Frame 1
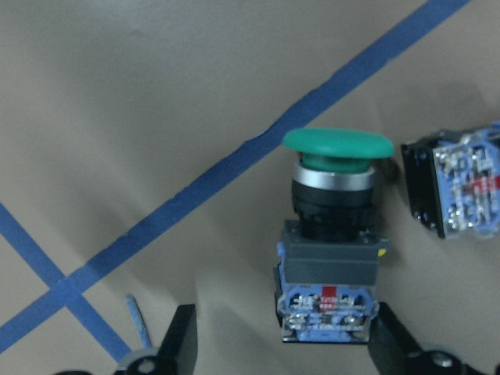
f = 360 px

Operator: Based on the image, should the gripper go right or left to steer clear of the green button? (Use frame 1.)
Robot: Left.
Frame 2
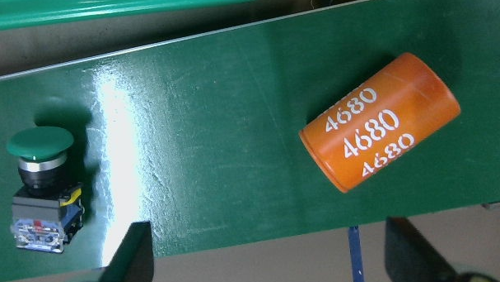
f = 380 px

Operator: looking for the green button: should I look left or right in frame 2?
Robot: Left.
